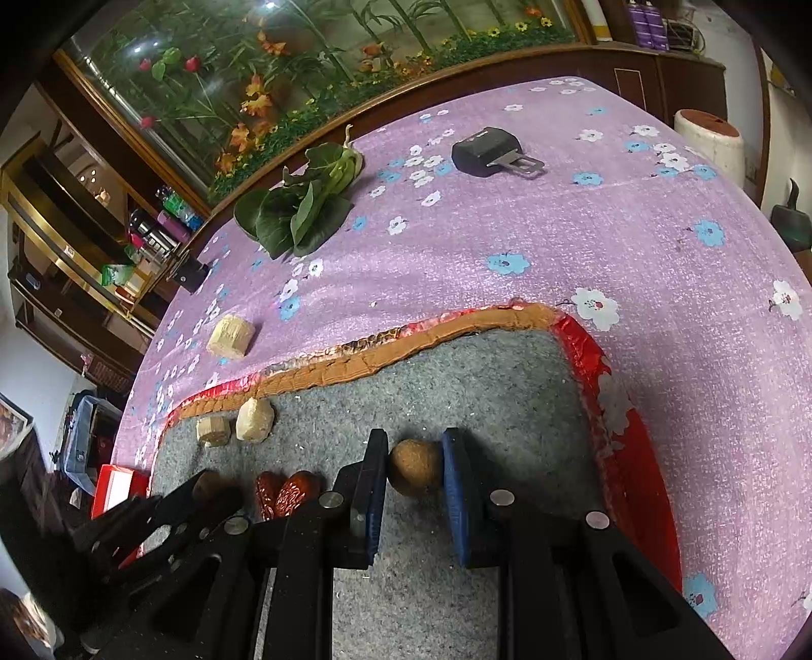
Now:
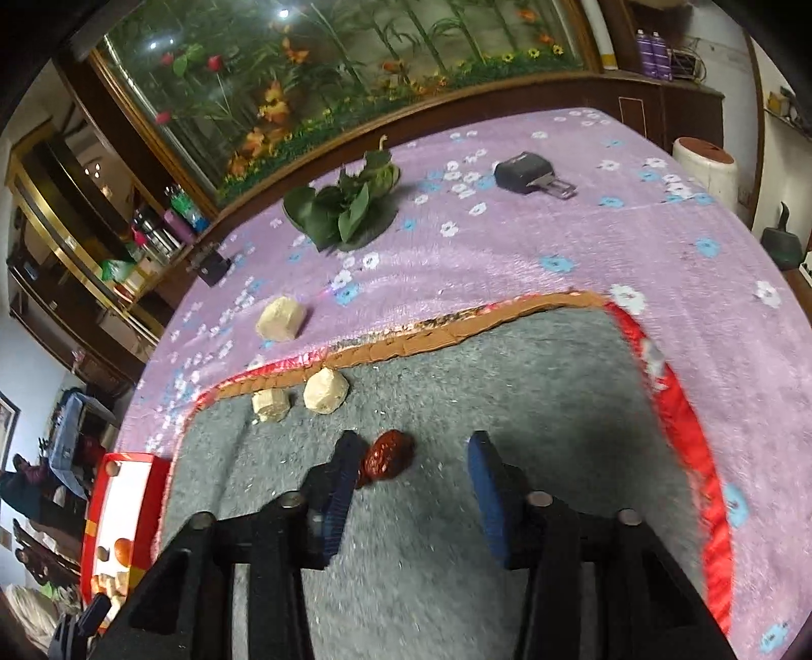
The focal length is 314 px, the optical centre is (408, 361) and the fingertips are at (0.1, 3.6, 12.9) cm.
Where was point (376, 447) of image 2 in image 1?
[287, 487]
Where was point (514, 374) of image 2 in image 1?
[432, 416]
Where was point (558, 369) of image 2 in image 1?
[482, 415]
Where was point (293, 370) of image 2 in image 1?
[235, 393]
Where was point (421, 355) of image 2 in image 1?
[339, 386]
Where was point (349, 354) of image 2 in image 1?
[278, 380]
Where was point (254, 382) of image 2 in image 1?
[206, 403]
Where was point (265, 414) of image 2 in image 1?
[208, 440]
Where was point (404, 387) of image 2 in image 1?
[322, 421]
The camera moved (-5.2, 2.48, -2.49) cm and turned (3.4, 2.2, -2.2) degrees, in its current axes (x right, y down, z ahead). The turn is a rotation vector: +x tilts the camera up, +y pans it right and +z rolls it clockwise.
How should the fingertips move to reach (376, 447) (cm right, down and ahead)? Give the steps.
In image 1: (287, 487)
Lens distortion: too large to triangulate
Depth ~ 15.4 cm
Right of the camera ~ -1.6 cm
Down from the camera ~ 4.4 cm
Offset = (right, down, depth) - fingertips = (-1.6, 4.4, 15.4) - (0.1, 3.6, 12.9) = (-1.7, 0.8, 2.5) cm
Is that point where the fingertips would close? no
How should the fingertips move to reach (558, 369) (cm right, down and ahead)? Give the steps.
In image 1: (482, 415)
Lens distortion: too large to triangulate
Depth ~ 14.2 cm
Right of the camera ~ 7.4 cm
Down from the camera ~ 0.4 cm
Offset = (right, down, depth) - fingertips = (7.4, 0.4, 14.2) - (0.1, 3.6, 12.9) = (7.3, -3.2, 1.3) cm
Is that point where the fingertips would close? no
